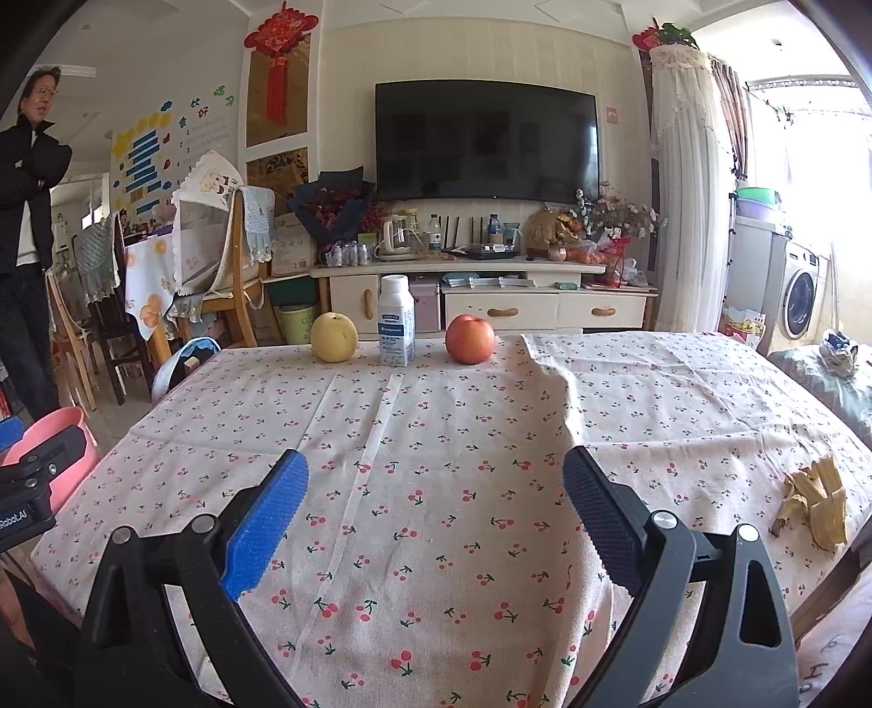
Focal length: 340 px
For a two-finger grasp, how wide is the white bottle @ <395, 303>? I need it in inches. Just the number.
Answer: 2.1
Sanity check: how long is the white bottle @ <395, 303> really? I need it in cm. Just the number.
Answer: 13.8
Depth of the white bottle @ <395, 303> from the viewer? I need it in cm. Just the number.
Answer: 47.5
